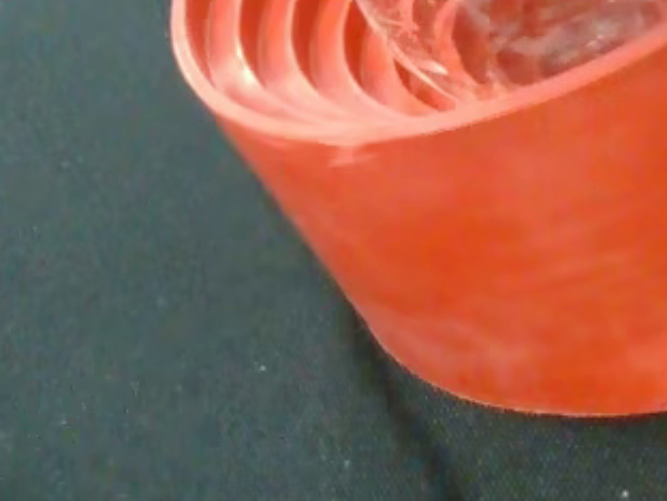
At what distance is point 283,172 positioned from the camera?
0.478 ft

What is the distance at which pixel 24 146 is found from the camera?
268 millimetres

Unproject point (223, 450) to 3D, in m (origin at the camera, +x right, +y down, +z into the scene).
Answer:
(-0.015, 0.028, 0.182)

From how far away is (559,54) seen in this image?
0.158 m

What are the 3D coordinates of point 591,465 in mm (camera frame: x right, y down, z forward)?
(30, 25, 152)

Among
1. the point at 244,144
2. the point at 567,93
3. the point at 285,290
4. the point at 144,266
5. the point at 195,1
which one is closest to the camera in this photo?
the point at 567,93

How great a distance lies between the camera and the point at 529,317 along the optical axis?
14.3 cm

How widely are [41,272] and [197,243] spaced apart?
3.4cm

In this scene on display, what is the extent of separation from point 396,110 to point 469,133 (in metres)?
0.039

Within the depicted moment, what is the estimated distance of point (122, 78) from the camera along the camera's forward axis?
0.269 m

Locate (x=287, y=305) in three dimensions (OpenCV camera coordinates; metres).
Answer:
(-0.007, 0.008, 0.197)

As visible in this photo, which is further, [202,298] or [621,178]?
[202,298]

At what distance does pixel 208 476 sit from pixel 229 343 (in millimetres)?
24

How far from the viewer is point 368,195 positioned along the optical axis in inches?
5.38

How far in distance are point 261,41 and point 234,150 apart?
6.4 centimetres

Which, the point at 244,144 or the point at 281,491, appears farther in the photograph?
the point at 281,491

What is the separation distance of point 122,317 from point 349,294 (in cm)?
5.7

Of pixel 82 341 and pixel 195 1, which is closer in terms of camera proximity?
pixel 195 1

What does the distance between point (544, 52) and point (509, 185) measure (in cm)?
3.6

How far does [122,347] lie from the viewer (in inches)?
8.22

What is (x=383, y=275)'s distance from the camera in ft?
0.494

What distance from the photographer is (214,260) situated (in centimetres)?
21.3

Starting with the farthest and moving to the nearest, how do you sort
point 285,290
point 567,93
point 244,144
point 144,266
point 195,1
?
point 144,266 > point 285,290 > point 195,1 > point 244,144 > point 567,93
